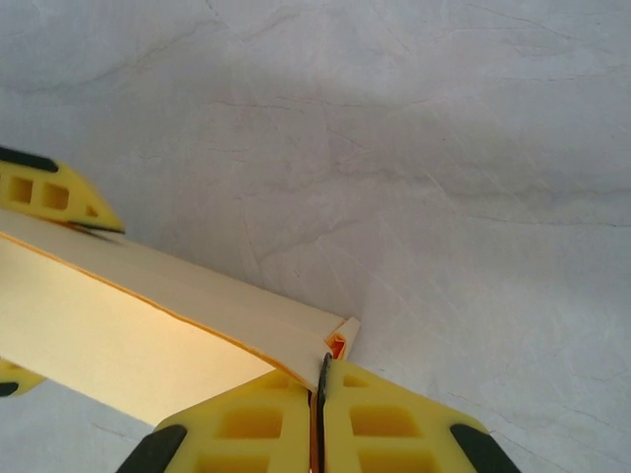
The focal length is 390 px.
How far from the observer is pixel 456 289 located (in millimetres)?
197

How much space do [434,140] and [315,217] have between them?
0.077 m

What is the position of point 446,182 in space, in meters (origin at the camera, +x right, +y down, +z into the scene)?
(0.072, -0.029, 0.205)

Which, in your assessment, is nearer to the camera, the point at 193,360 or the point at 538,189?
the point at 193,360

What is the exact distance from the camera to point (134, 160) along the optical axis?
0.267 metres

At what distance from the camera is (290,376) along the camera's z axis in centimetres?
7.9

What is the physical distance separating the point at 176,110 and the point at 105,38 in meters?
0.095

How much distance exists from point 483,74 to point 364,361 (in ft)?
0.546

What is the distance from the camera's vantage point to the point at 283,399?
71 mm

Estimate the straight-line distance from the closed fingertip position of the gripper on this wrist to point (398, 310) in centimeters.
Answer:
11.9

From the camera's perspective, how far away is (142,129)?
269 millimetres

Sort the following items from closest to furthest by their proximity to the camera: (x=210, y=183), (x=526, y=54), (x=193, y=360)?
(x=193, y=360), (x=526, y=54), (x=210, y=183)

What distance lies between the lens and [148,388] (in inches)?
4.91

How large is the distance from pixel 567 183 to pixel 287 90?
16.3 centimetres

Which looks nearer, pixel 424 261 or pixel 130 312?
pixel 130 312

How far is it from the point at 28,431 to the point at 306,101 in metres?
0.289

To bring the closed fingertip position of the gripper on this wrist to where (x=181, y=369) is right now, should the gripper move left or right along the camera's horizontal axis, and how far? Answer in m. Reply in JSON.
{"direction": "left", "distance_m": 0.043}

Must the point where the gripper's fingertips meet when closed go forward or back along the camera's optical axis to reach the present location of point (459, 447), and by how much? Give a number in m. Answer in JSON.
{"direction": "back", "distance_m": 0.037}

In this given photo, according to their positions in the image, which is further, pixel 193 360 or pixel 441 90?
pixel 441 90

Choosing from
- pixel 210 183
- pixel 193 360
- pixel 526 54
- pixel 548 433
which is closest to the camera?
pixel 193 360

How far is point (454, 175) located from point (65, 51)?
30.7cm

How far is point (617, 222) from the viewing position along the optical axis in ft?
0.591

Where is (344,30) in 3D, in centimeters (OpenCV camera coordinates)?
(2.0, -12.6, 23.4)

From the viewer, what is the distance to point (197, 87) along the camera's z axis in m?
0.260

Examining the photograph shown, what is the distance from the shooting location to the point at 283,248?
22.7cm

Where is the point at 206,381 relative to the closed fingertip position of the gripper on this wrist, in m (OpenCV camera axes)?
(-0.035, 0.011, 0.030)

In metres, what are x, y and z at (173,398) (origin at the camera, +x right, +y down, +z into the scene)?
(-0.044, 0.052, 0.124)
